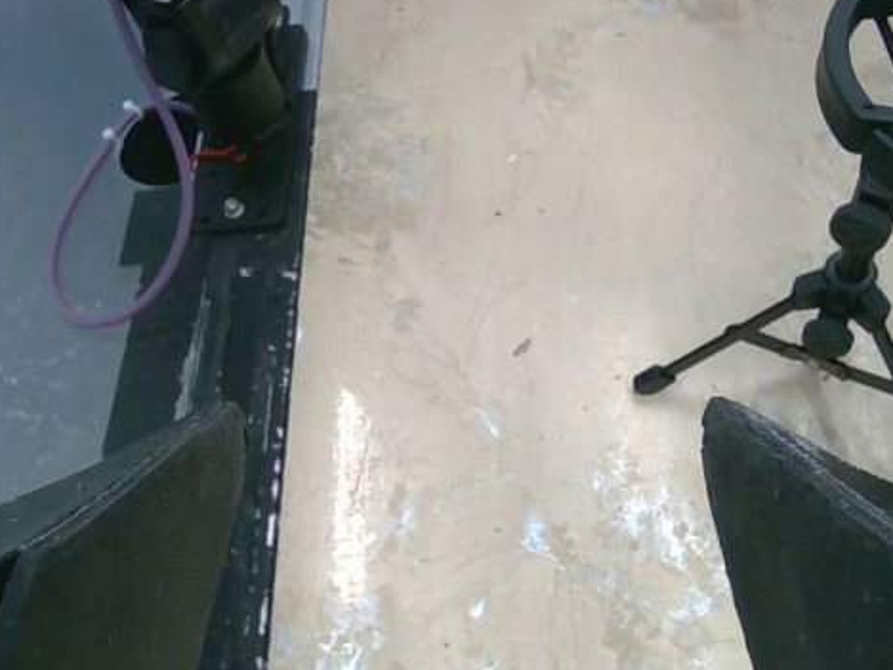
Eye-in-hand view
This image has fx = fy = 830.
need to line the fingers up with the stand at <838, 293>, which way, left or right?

right

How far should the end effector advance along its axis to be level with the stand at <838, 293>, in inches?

7.1

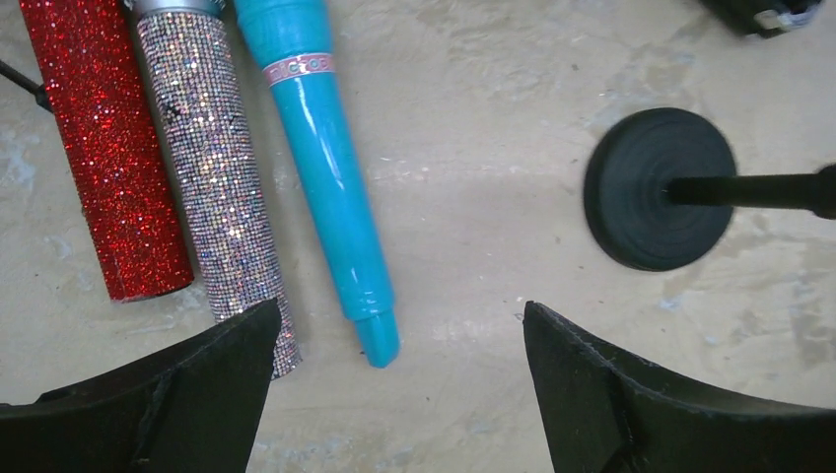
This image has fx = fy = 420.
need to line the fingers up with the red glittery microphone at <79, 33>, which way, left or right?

left

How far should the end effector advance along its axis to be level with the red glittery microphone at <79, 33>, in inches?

4.5

